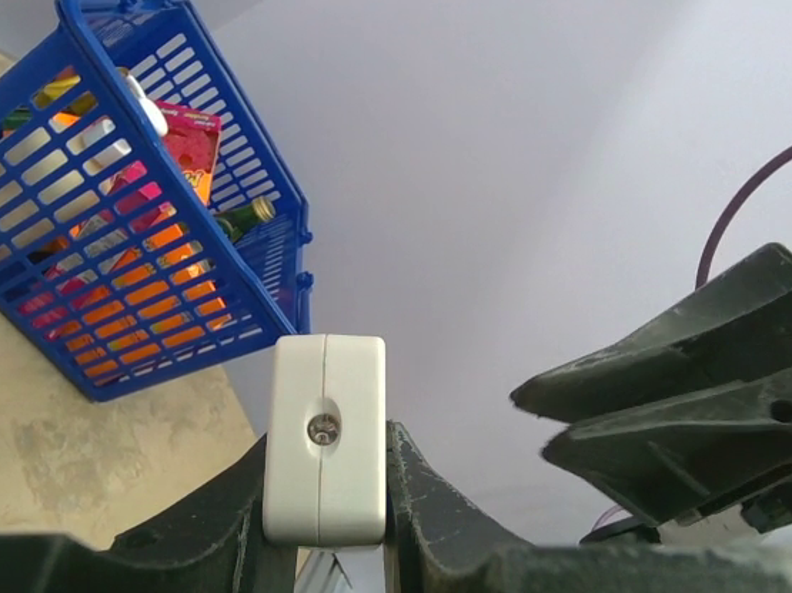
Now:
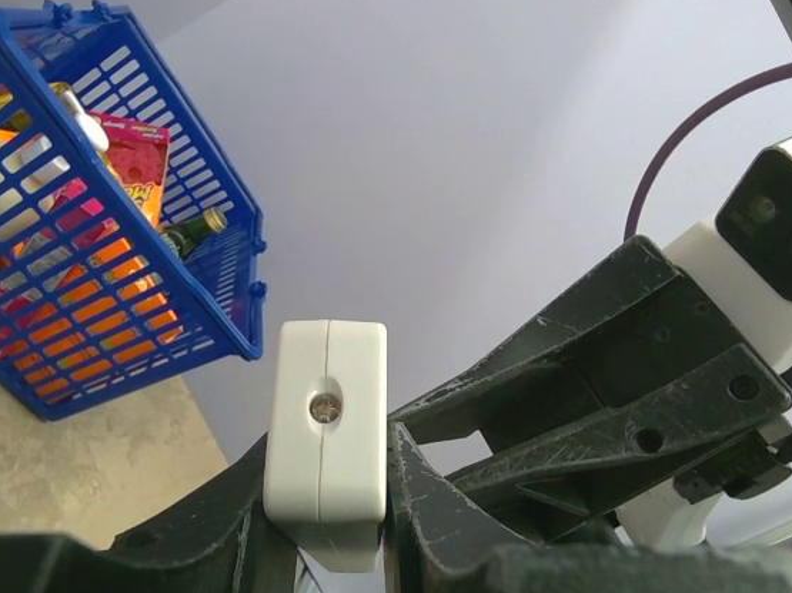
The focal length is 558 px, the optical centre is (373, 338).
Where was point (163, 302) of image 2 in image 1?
[212, 289]
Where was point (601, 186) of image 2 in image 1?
[657, 186]
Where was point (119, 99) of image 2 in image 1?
[173, 86]
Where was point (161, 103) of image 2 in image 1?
[214, 91]
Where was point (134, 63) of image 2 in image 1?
[190, 51]
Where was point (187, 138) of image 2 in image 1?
[238, 127]
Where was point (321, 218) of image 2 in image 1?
[367, 211]
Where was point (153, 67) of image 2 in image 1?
[207, 55]
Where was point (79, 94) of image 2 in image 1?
[137, 80]
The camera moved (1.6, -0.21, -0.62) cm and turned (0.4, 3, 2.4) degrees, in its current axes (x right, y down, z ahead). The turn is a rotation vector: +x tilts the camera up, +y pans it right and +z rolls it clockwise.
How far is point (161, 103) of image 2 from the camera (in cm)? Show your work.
In image 1: (214, 91)
Lens distortion: small
Without the rotation = (214, 91) rotated by (-0.4, -3, -2.4) degrees = (172, 99)
Parallax in x = 172 - 161 = 11 px
Pixels from centre = 172 - 373 = -201 px
Depth = (focal length * move right - pixels from centre * move ahead) / parallax = (558 * 1.6 - (-201) * (-0.62)) / 11 = (892.8 - 124.62) / 11 = 768.18 / 11 = 69.8 cm
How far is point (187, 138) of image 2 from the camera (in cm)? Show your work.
In image 1: (238, 127)
Lens distortion: small
Without the rotation = (238, 127) rotated by (-0.4, -3, -2.4) degrees = (198, 135)
Parallax in x = 198 - 187 = 11 px
Pixels from centre = 198 - 373 = -175 px
Depth = (focal length * move right - pixels from centre * move ahead) / parallax = (558 * 1.6 - (-175) * (-0.62)) / 11 = (892.8 - 108.5) / 11 = 784.3 / 11 = 71.3 cm
